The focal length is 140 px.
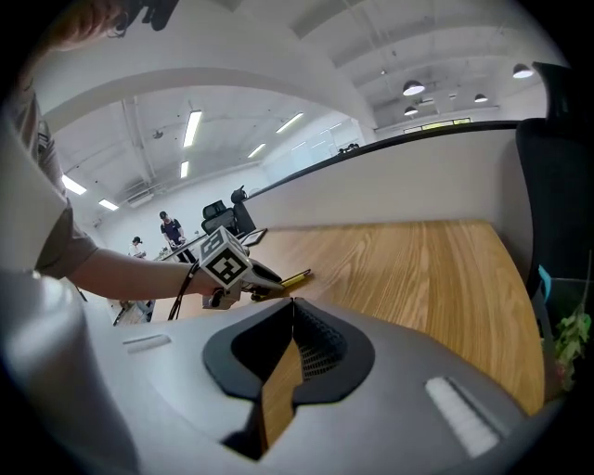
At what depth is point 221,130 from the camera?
380.8cm

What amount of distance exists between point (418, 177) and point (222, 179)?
699.5 centimetres

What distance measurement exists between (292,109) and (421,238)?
618.8cm

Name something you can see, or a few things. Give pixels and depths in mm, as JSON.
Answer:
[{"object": "knife", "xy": [295, 276], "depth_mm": 354}, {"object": "table", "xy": [418, 261], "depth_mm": 243}]

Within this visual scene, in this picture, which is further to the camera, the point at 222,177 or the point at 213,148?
the point at 222,177

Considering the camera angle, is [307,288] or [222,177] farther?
[222,177]

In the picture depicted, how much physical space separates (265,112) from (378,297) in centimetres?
580.0

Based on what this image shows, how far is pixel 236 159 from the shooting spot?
5744 mm

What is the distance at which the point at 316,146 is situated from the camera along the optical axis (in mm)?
4697

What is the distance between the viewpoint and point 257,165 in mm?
6559

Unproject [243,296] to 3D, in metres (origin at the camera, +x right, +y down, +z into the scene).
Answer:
(-0.163, 0.191, 0.391)

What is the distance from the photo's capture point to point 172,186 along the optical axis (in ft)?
14.08

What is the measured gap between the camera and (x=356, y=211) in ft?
1.68

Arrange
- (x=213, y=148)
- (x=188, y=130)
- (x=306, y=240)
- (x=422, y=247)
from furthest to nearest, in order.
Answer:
(x=213, y=148) → (x=188, y=130) → (x=306, y=240) → (x=422, y=247)

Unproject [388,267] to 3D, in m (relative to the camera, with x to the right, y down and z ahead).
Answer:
(0.199, 0.074, 0.271)

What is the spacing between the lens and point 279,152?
215.67 inches

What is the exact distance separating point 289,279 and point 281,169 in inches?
246.01

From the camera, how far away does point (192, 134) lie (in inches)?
85.67
